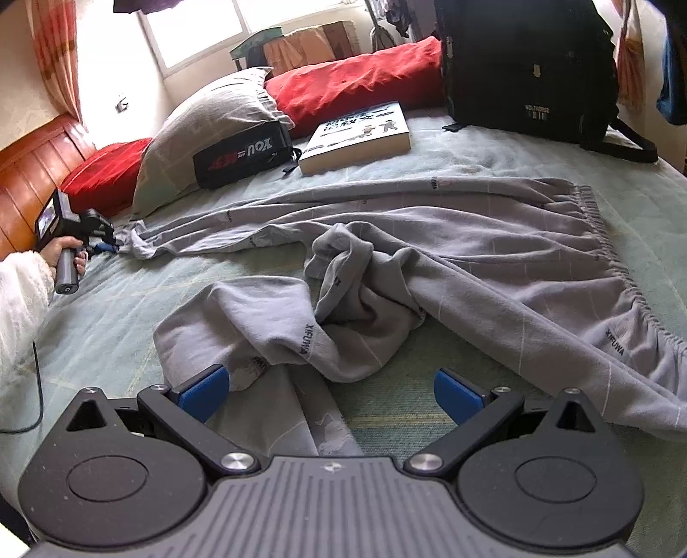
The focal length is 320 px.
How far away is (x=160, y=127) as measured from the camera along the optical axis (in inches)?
76.89

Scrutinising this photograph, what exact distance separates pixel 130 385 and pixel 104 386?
0.142 feet

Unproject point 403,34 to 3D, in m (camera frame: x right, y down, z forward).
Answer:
(0.389, -1.442, 1.304)

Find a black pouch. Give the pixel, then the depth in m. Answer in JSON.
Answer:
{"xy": [241, 159], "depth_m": 0.568}

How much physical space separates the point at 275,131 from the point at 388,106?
9.79 inches

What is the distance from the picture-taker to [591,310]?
0.162m

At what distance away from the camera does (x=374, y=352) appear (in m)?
0.183

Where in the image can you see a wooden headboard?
(26, 180)

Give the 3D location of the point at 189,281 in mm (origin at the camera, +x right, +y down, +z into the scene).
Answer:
(-161, -15, 332)

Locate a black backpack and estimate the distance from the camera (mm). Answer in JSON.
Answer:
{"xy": [528, 69], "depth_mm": 351}

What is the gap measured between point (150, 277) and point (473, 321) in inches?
15.55

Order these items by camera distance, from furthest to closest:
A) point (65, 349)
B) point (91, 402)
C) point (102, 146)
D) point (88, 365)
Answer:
1. point (102, 146)
2. point (65, 349)
3. point (88, 365)
4. point (91, 402)

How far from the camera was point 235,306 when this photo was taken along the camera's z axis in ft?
0.626

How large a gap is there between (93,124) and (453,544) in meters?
2.209

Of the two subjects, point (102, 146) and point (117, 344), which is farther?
point (102, 146)

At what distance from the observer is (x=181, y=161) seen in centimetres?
60.7

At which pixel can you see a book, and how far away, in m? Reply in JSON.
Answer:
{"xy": [361, 137], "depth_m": 0.471}

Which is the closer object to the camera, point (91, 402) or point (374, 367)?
point (91, 402)

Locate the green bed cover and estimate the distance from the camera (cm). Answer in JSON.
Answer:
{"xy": [129, 318], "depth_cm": 32.4}

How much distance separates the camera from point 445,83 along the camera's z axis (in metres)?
0.495

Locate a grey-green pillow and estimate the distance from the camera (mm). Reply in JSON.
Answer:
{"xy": [206, 137], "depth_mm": 591}

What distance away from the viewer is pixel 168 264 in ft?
1.285

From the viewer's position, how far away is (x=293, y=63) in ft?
4.572
